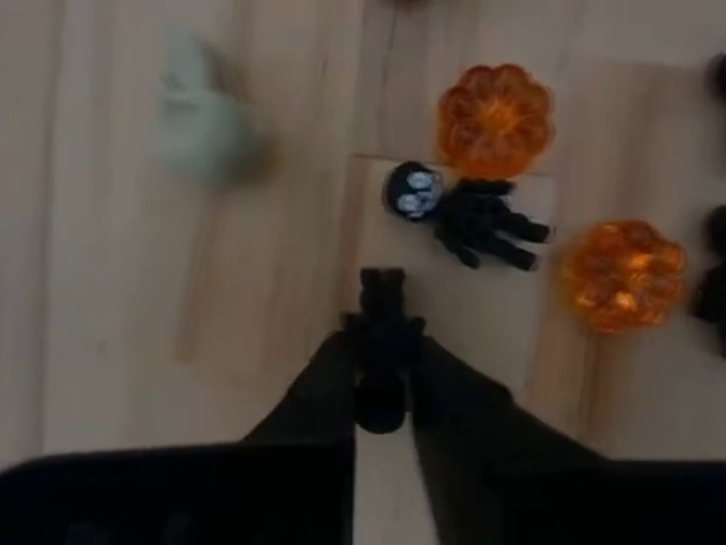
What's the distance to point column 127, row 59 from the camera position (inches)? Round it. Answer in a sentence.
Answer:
It's 4 in away.
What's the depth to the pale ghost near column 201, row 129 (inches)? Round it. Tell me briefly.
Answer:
4 in, roughly.
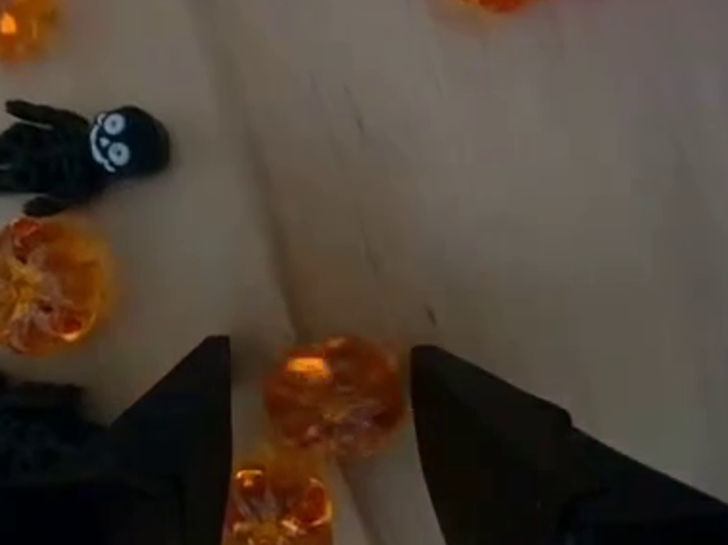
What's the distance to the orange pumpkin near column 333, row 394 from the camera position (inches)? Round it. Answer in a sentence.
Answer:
It's 4 in away.
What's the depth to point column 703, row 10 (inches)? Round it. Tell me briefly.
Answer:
4 in, roughly.
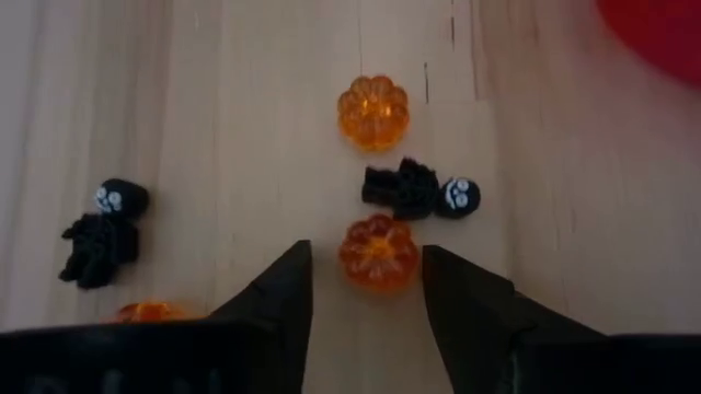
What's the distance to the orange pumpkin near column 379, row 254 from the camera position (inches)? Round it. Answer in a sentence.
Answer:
It's 4 in away.
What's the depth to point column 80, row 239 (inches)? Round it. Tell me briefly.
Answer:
4 in, roughly.
